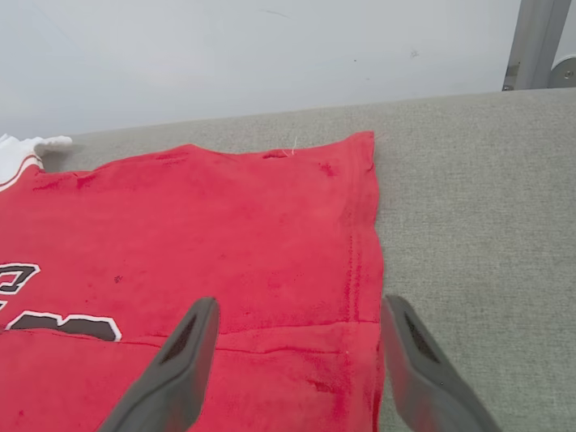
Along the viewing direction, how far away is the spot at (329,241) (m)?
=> Close to 0.259m.
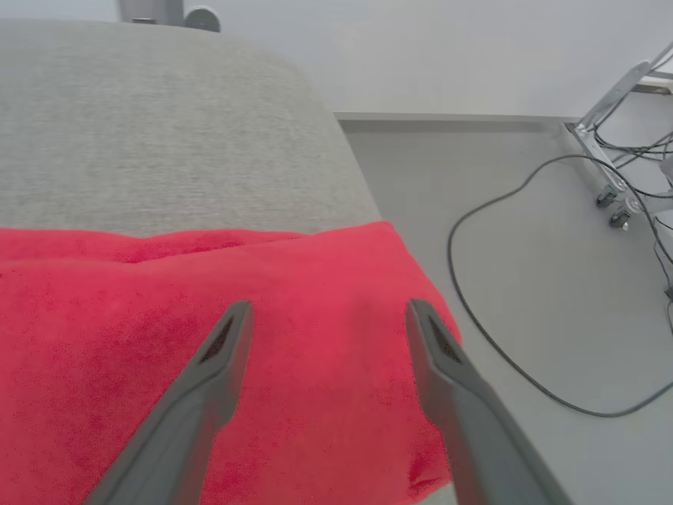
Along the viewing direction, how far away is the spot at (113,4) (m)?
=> Close to 0.411m.
